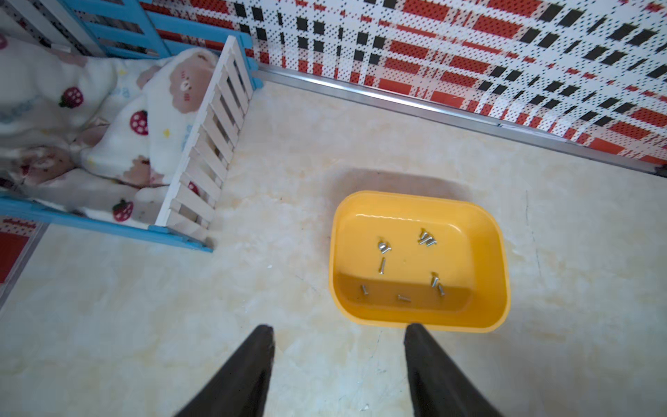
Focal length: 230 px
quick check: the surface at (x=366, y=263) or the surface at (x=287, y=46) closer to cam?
The surface at (x=366, y=263).

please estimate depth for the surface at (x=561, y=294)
0.387 metres.

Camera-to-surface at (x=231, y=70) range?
0.346 metres.

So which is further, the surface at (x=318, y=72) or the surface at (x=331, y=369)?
The surface at (x=318, y=72).

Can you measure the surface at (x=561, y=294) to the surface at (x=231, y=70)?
0.623 metres.

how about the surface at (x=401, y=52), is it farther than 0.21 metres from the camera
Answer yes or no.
Yes.

